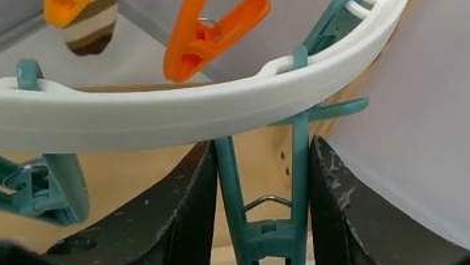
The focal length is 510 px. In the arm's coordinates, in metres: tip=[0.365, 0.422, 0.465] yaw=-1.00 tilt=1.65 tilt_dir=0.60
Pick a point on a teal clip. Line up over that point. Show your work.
Teal clip: at (42, 189)
Going straight down, the gripper lands at: (263, 146)
Error right in the picture ≈ -0.058 m
Error up in the picture ≈ -0.011 m
Picture right, in the arm's axes = (cos(yaw), sin(yaw)) = (cos(-1.00), sin(-1.00)) = (0.540, -0.841)
Picture up, in the arm's axes = (-sin(yaw), cos(yaw)) = (0.841, 0.540)
Move = error right × picture right + error up × picture up = -0.058 × (0.540, -0.841) + (-0.011) × (0.841, 0.540) = (-0.041, 0.043) m
New position = tip + move = (0.365, 0.422) + (-0.041, 0.043) = (0.324, 0.465) m
Length of the move = √((-0.041)² + 0.043²) = 0.059 m
Lined up to begin with (within 0.02 m)? 0.059 ≥ 0.02, so no
